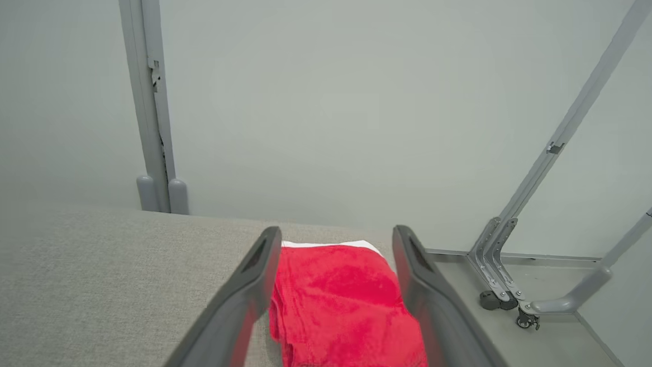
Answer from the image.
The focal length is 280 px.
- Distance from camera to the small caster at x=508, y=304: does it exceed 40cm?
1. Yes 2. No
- 1
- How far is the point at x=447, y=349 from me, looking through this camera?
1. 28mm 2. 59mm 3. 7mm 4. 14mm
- 2
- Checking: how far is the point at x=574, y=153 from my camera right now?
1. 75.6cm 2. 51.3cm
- 1
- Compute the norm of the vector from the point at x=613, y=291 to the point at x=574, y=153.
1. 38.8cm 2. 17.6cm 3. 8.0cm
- 1
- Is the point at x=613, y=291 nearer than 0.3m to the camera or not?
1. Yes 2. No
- 2
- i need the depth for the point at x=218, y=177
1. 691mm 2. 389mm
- 1
